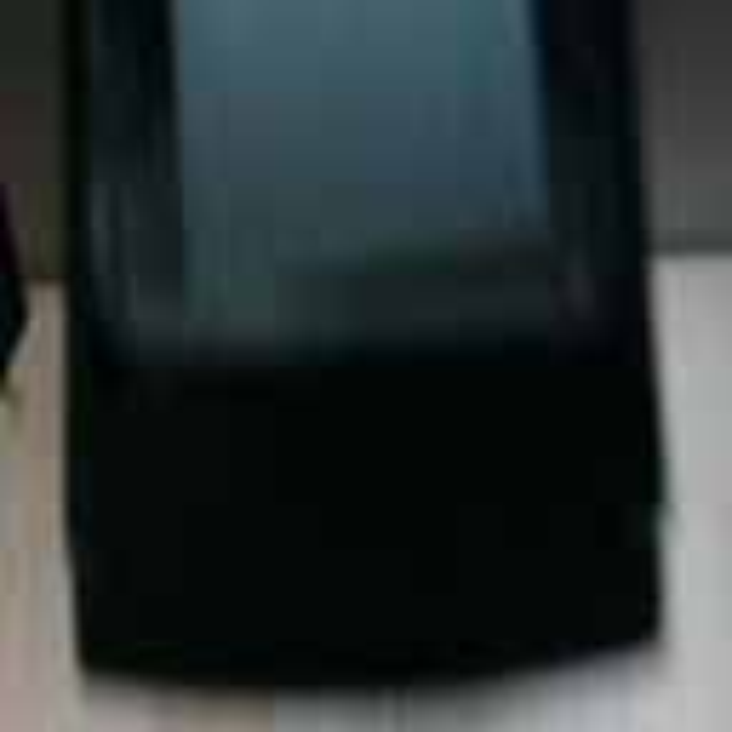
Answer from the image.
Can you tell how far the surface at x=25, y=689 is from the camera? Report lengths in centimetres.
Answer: In this image, the depth of the surface at x=25, y=689 is roughly 19.3 centimetres.
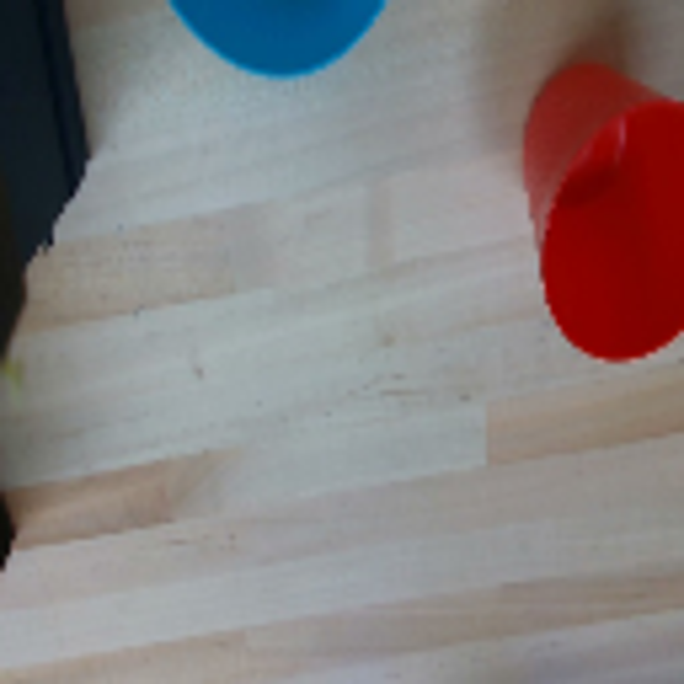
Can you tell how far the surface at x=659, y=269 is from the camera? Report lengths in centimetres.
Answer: In this image, the depth of the surface at x=659, y=269 is roughly 28.9 centimetres.
